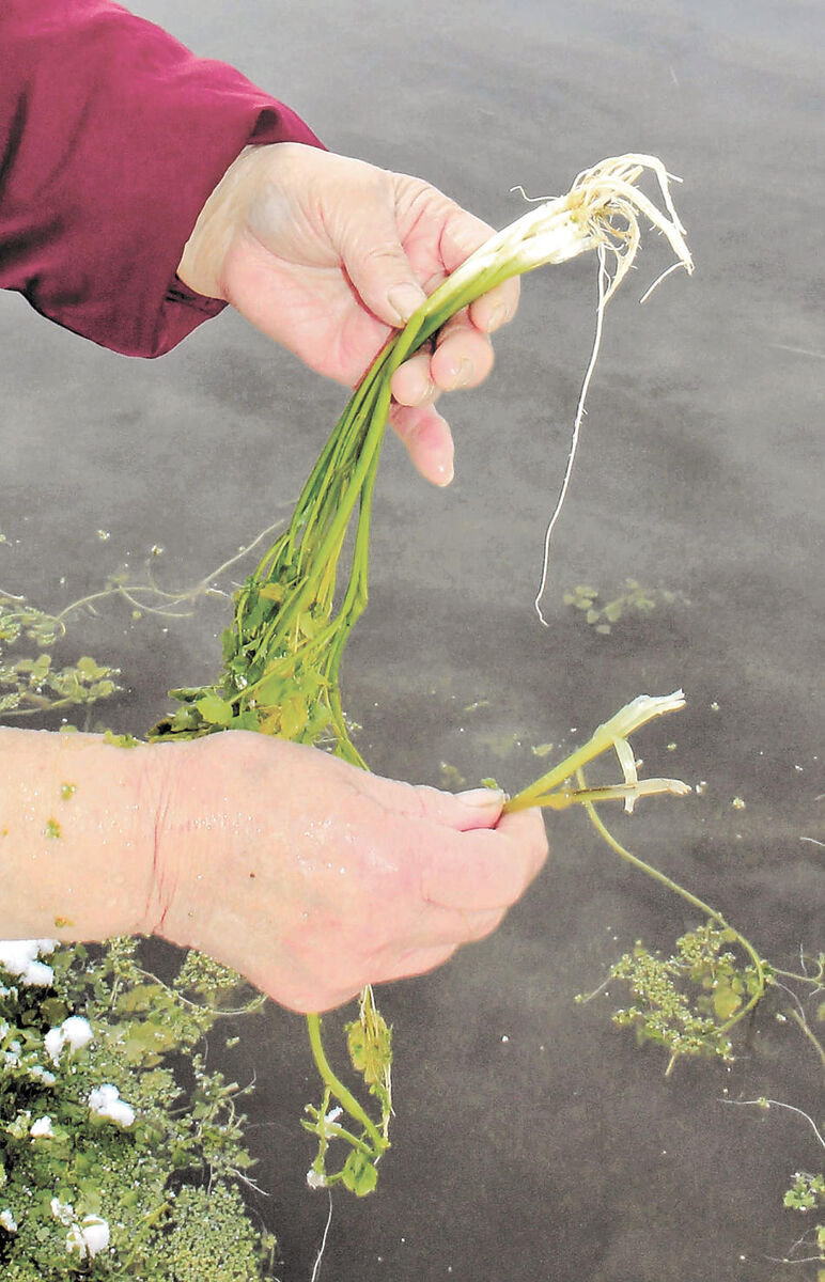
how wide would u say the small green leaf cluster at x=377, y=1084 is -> ~26 mm
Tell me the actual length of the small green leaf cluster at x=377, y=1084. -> ~62 mm
